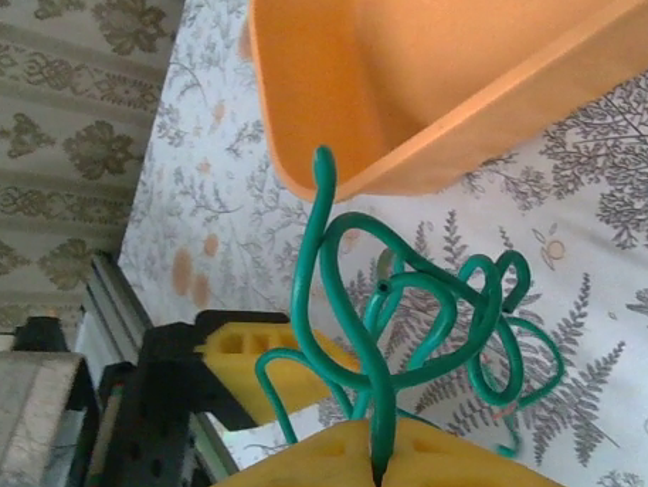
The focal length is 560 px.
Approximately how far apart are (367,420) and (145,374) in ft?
0.51

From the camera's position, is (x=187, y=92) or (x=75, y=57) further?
(x=75, y=57)

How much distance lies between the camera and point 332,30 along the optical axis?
11.91 inches

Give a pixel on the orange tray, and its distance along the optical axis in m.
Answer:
(508, 26), 0.235 m

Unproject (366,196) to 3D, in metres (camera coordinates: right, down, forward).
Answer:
(0.024, -0.026, 0.306)

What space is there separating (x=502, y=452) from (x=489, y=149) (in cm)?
12.6

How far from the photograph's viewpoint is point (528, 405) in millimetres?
219

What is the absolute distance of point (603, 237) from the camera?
19.9cm

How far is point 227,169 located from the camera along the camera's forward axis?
0.43m

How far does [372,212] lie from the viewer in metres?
0.30

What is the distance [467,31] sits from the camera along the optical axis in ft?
0.83

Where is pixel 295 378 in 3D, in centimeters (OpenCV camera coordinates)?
(-1.1, 5.5, 22.7)

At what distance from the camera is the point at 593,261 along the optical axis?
202mm

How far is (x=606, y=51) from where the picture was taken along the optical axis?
155 millimetres

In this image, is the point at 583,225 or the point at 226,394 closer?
the point at 583,225

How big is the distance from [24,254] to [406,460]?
0.65 meters

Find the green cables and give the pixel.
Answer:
(401, 310)

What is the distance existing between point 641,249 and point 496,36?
11.3 cm

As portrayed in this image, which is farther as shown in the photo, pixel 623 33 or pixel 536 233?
pixel 536 233
